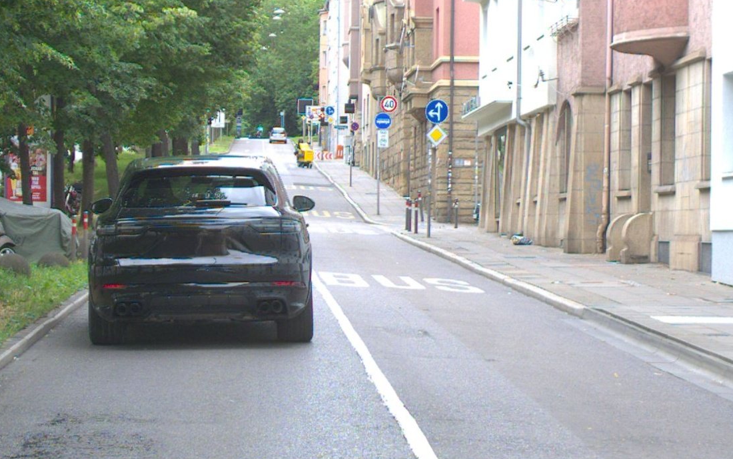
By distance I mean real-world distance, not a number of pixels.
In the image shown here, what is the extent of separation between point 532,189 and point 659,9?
19.3 m

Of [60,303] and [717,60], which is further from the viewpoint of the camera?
[717,60]

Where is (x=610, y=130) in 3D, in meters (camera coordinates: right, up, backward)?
(4.74, 1.91, -44.67)

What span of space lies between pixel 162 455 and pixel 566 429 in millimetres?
2953

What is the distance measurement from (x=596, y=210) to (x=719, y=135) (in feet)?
29.9

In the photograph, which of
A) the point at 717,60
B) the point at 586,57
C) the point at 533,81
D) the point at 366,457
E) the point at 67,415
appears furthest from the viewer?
the point at 533,81

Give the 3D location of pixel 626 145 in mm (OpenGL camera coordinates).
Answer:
(5049, 1634, -44609)

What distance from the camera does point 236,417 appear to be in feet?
47.2

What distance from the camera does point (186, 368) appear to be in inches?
709

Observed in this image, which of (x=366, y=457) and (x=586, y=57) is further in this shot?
(x=586, y=57)

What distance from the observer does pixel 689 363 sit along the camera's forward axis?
68.5 feet

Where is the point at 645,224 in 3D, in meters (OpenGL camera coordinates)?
(5.01, 0.09, -41.25)

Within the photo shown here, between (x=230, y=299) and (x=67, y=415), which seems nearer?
(x=67, y=415)

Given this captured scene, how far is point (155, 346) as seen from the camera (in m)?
20.4

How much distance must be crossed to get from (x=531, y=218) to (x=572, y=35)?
25.4 feet

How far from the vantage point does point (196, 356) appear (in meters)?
19.3

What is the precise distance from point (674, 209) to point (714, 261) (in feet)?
13.2

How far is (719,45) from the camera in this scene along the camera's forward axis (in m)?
36.1

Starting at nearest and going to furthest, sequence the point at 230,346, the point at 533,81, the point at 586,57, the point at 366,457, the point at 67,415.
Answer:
the point at 366,457
the point at 67,415
the point at 230,346
the point at 586,57
the point at 533,81

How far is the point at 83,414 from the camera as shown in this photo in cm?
1450

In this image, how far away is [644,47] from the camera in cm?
3805

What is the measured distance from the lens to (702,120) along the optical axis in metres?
37.1

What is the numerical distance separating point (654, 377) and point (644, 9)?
1942cm
